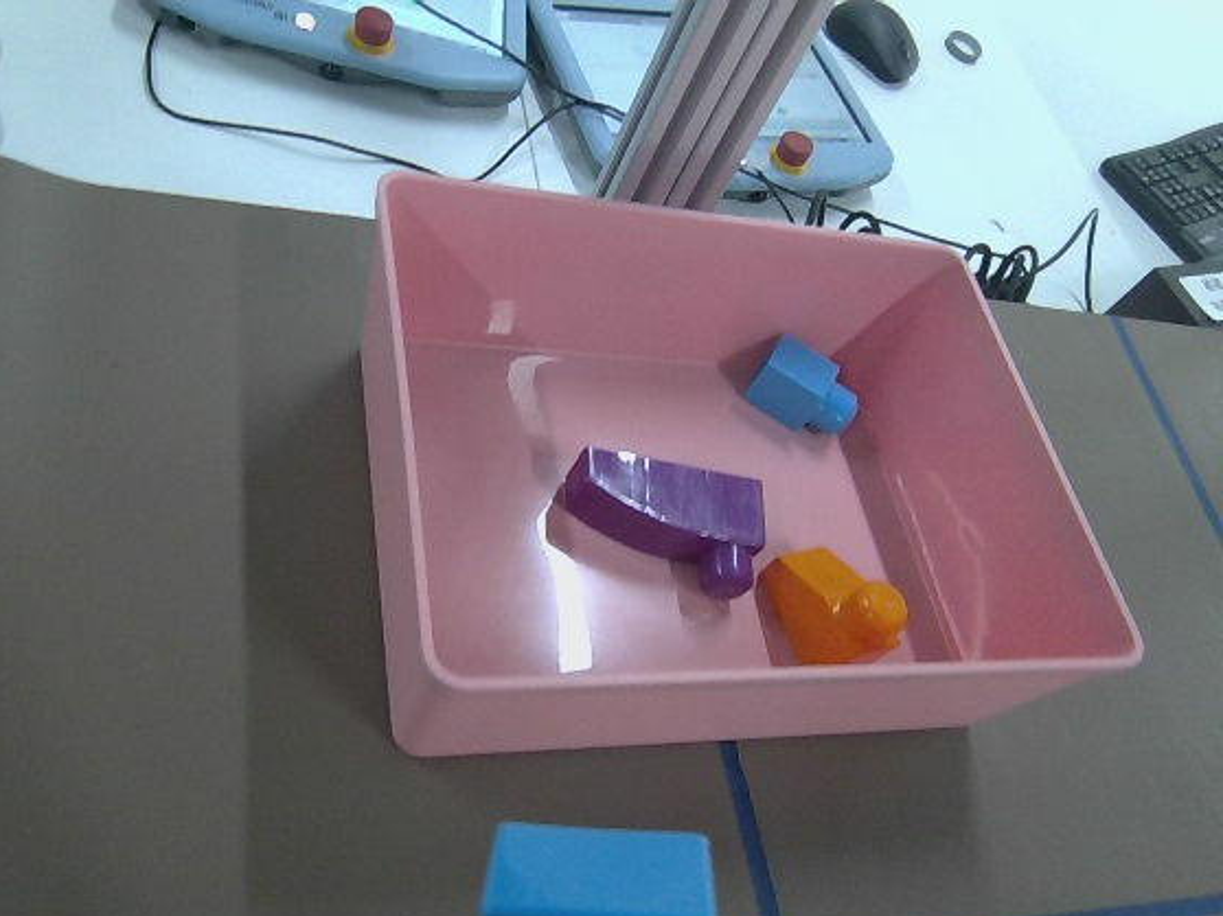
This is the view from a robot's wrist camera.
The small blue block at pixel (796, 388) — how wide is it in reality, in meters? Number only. 0.041
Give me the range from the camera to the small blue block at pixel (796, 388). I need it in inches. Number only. 22.4
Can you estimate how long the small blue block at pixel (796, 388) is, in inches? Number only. 2.3
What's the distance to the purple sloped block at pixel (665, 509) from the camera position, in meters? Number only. 0.494
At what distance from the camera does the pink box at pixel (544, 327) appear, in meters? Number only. 0.550
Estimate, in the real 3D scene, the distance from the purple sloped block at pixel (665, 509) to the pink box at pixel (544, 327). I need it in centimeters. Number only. 12.8
